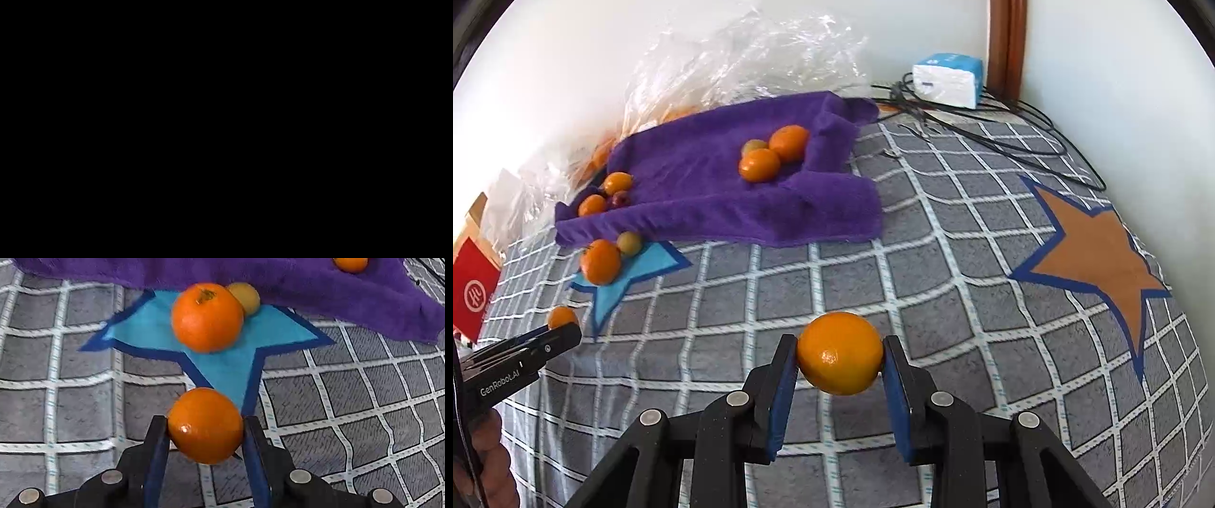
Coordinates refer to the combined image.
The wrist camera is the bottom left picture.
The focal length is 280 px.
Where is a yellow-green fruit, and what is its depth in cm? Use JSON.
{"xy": [245, 297], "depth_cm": 18.0}
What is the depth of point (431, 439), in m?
0.16
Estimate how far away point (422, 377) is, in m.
0.19
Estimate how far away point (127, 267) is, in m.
0.18
